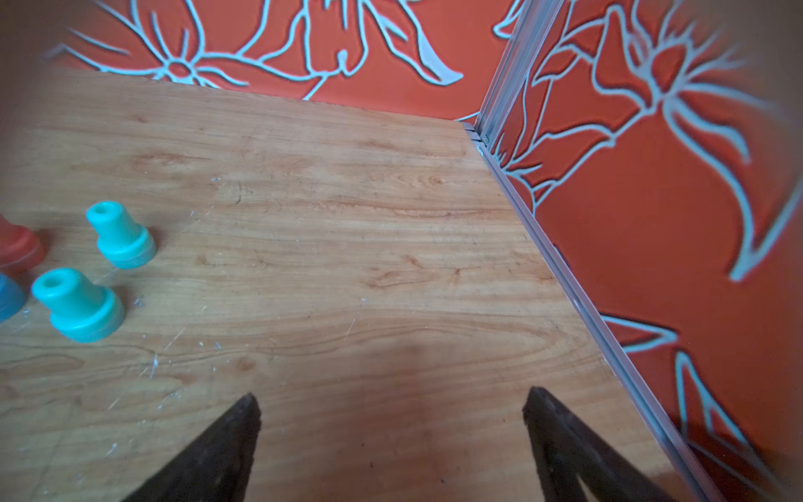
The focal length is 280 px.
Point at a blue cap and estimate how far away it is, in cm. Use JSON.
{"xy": [126, 244], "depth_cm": 18.0}
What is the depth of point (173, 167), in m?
0.26
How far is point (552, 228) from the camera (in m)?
0.39
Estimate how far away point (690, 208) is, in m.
0.24
